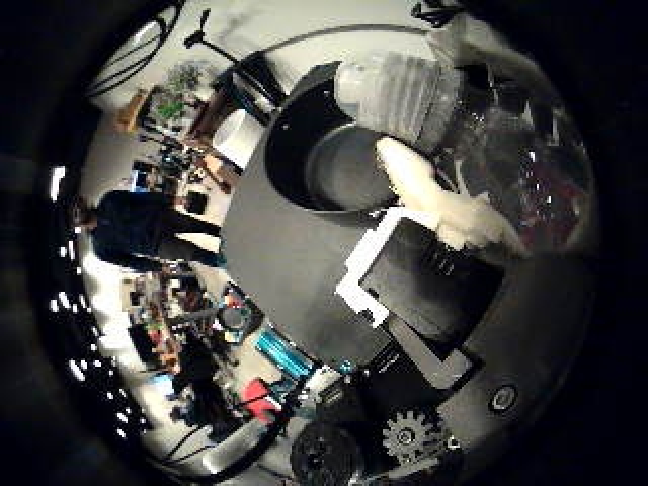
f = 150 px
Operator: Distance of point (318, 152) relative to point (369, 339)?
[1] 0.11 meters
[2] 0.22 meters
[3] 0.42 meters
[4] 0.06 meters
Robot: 3
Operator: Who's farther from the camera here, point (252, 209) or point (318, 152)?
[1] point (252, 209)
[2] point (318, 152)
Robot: 1
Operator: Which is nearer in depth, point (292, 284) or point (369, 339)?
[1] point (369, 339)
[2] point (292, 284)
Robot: 1
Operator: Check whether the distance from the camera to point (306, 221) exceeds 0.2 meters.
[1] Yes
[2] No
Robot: 1
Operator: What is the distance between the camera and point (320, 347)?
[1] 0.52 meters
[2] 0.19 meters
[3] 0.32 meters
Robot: 3
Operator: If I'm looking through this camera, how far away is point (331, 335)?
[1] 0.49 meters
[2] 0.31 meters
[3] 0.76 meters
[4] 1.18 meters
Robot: 2
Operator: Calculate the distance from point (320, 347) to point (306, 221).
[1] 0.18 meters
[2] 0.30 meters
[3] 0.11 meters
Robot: 2
